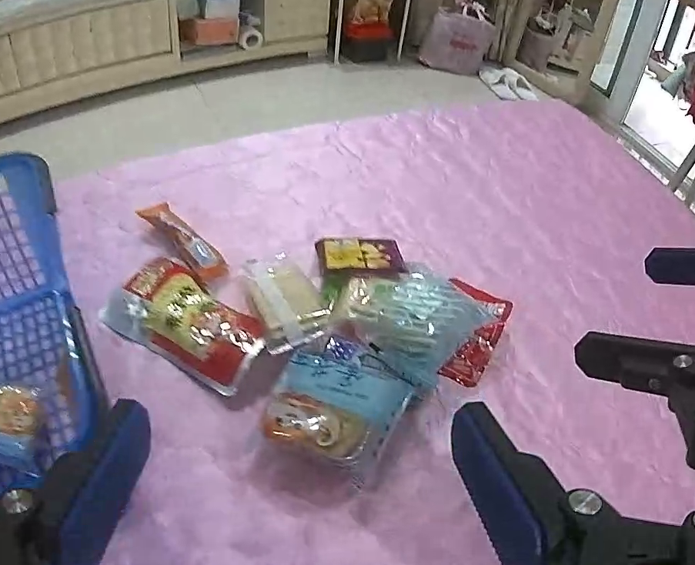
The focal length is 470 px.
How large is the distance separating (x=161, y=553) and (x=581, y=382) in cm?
34.0

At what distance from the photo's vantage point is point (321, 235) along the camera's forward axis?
432 mm

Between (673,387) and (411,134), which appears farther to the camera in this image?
(411,134)

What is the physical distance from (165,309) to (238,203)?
0.15 m

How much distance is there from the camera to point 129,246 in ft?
1.29

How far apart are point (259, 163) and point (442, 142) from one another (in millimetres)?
233

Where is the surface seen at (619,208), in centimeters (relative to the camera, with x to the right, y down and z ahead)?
(35.9, -9.5, 53.9)

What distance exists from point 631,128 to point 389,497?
2.12 metres

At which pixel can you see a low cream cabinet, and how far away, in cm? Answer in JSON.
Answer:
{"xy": [91, 47], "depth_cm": 122.6}

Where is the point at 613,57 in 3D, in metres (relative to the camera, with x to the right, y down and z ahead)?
(1.160, -0.939, 1.610)

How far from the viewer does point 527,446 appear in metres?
0.31

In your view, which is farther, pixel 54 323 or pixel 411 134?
pixel 411 134

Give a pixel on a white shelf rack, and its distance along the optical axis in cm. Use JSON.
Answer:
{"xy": [340, 5], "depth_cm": 155.0}

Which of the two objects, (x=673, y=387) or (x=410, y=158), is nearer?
(x=673, y=387)

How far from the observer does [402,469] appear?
0.29 metres

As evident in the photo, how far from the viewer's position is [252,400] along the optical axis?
1.032 feet

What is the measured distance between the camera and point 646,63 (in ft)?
4.94

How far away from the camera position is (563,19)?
91.70 inches

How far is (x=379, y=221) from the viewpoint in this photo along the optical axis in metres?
0.45
